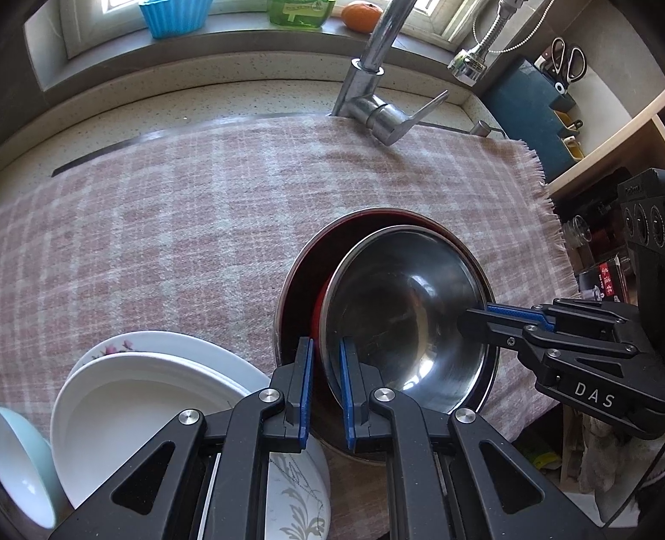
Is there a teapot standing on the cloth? No, there is no teapot on the cloth.
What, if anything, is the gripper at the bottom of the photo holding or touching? Its open jaws are at the edge of the shiny metal bowl, but it isn't clear whether they are touching it.
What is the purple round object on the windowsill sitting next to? The round object on the windowsill is orange, not purple, and it sits next to a green container.
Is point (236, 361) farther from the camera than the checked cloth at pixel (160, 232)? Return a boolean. False
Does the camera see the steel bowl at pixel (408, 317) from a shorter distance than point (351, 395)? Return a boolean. False
